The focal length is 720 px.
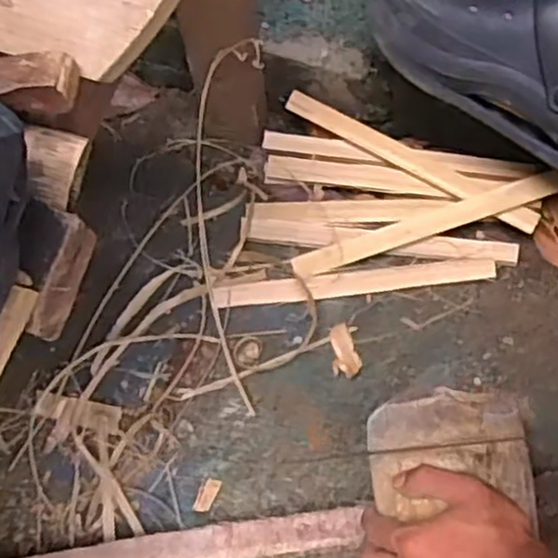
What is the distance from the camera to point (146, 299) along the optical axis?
71.4 centimetres

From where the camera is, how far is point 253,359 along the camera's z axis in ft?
2.27

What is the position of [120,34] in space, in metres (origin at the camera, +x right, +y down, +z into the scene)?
(-0.079, -0.122, 0.371)

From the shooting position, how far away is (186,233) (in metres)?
0.73

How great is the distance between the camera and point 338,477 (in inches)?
25.77

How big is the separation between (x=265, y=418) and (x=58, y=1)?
41.9 cm

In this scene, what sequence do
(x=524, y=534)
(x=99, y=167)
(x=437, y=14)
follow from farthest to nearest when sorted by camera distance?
(x=99, y=167), (x=437, y=14), (x=524, y=534)

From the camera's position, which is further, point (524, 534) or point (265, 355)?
point (265, 355)

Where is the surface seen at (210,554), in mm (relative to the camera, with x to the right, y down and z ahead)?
(-55, 228, 601)

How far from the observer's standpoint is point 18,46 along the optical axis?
0.38 metres

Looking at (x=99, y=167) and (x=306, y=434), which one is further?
(x=99, y=167)

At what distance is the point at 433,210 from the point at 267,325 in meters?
0.20

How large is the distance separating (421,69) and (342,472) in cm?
36.3

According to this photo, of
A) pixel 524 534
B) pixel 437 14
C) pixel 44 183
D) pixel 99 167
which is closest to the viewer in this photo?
pixel 44 183

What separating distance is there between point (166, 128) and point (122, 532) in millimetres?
411

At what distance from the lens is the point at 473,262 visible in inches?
27.70

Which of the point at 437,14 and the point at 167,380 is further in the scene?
the point at 167,380

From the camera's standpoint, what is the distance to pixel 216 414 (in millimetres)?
680

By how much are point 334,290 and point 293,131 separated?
0.593 feet

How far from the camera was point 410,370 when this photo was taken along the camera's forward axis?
0.68 metres

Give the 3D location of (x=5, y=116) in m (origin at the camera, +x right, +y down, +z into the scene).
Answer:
(-0.116, -0.069, 0.321)

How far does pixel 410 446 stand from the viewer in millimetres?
505

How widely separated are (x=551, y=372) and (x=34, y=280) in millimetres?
492
